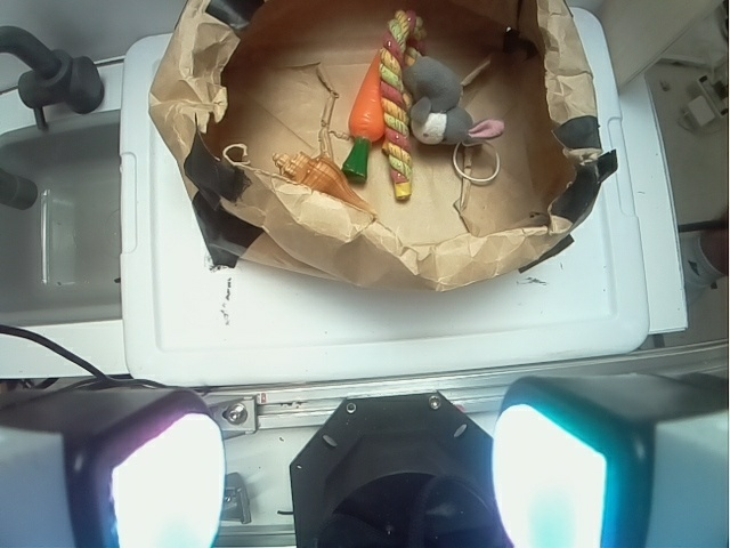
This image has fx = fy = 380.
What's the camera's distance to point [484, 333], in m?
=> 0.298m
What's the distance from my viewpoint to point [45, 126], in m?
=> 0.347m
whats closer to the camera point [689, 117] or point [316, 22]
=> Point [316, 22]
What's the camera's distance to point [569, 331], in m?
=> 0.297m
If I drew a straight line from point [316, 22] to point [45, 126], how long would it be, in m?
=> 0.287m
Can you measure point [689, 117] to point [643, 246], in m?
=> 0.165m
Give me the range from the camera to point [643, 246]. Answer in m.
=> 0.305m
